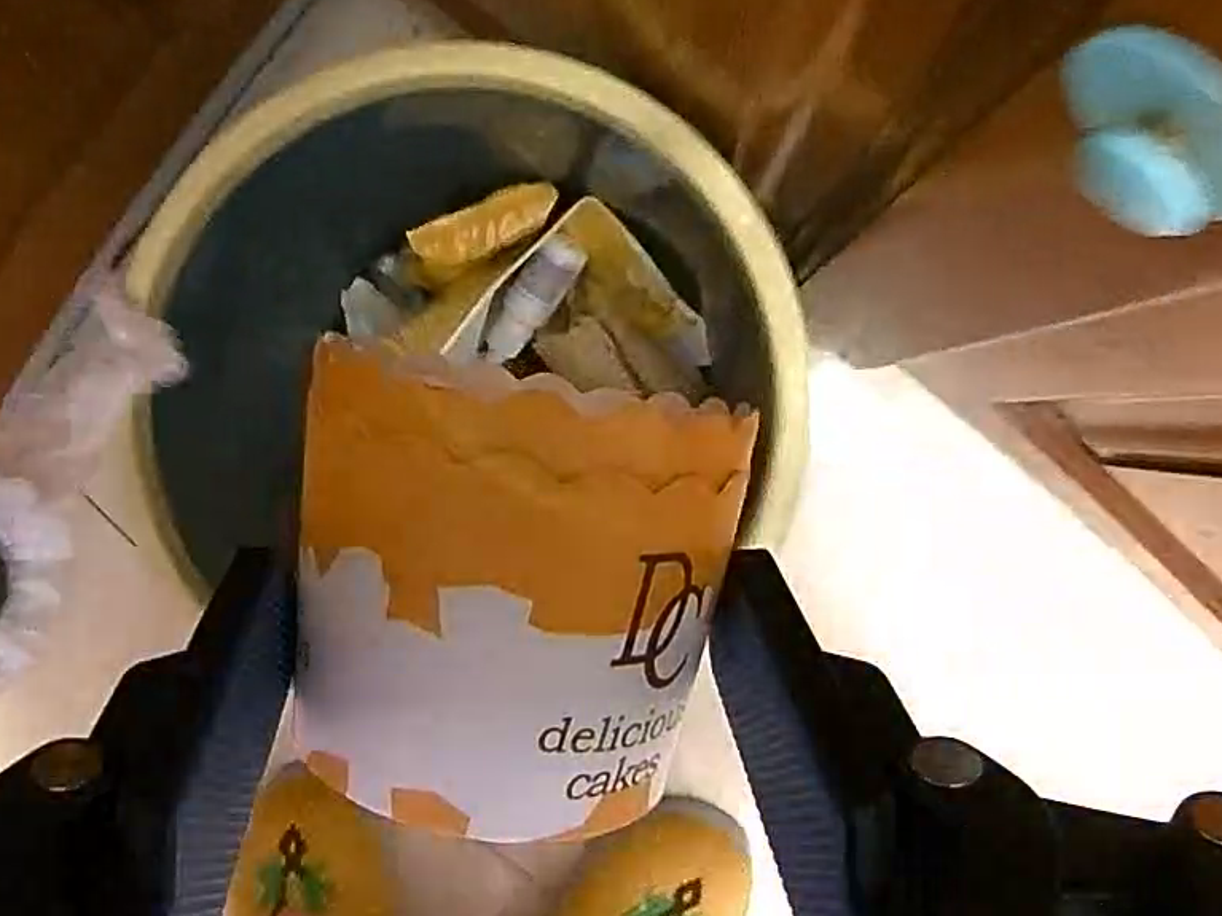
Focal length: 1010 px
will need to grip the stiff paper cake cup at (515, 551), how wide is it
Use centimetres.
Approx. 5 cm
